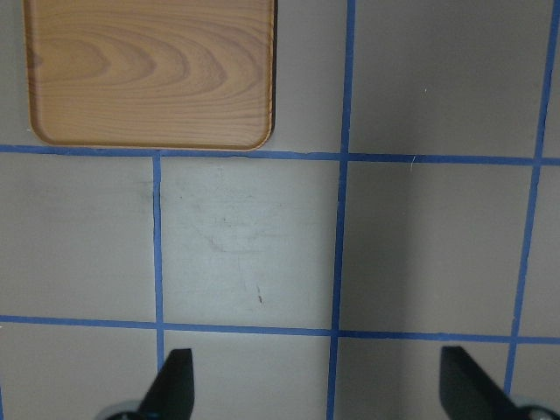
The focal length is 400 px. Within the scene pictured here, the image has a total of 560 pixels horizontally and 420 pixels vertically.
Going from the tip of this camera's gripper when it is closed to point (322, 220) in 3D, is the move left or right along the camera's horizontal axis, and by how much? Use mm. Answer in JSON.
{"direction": "right", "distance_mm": 39}

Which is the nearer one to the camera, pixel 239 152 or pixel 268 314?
pixel 239 152

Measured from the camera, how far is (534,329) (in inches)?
21.29

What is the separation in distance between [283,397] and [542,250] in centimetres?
39.9

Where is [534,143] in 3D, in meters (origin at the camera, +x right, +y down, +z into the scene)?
(0.312, -0.083, 0.503)

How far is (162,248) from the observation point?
0.54 meters

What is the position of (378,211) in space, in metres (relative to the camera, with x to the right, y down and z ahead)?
(0.122, 0.003, 0.523)

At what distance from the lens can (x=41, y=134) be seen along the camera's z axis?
520 mm

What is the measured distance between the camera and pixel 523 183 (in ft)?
1.68

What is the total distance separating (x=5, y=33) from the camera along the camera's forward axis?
1.655 feet

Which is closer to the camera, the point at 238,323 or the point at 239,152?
the point at 239,152

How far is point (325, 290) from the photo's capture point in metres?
0.54

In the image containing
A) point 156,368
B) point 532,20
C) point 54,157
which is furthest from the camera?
point 156,368

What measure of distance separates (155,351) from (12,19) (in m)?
0.47

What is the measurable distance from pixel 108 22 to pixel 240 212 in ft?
0.93

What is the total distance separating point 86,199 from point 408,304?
45.0cm

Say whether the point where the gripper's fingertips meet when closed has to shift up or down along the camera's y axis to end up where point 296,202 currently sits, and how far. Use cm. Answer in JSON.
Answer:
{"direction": "up", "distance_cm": 6.7}

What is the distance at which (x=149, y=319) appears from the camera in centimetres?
55.8

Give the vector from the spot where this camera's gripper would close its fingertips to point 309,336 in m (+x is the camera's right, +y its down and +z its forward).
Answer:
(0.023, 0.115, 0.393)

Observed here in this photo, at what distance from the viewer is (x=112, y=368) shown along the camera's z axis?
571 millimetres

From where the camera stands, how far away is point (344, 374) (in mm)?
560

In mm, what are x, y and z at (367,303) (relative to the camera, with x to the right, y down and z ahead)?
(113, 126, 543)

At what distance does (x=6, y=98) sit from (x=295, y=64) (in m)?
0.37

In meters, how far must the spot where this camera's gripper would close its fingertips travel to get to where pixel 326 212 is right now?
0.37

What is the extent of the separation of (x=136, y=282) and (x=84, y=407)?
209 mm

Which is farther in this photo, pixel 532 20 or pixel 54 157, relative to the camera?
pixel 54 157

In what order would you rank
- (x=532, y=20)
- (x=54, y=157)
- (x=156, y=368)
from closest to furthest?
1. (x=532, y=20)
2. (x=54, y=157)
3. (x=156, y=368)
